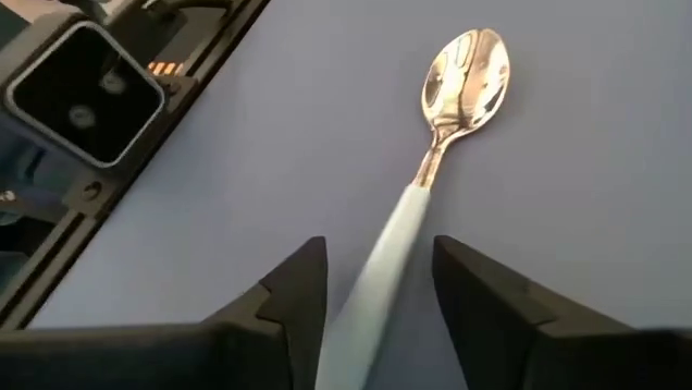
Pixel (613, 37) appears at a camera distance of 130 mm.
Pixel (490, 105) is at a depth of 123 mm.
Of pixel (177, 68) and pixel (283, 287), the lower depth value goes to pixel (283, 287).
Out of pixel (299, 358) and pixel (402, 288), the one further from the camera is pixel (402, 288).
Seen from the camera, pixel (491, 236) lies at a depth of 109 mm.
The actual distance between pixel (613, 37) and pixel (491, 236) is close to 92 mm.
A string stretched from pixel (299, 358) to pixel (283, 287) would measure 14 mm.
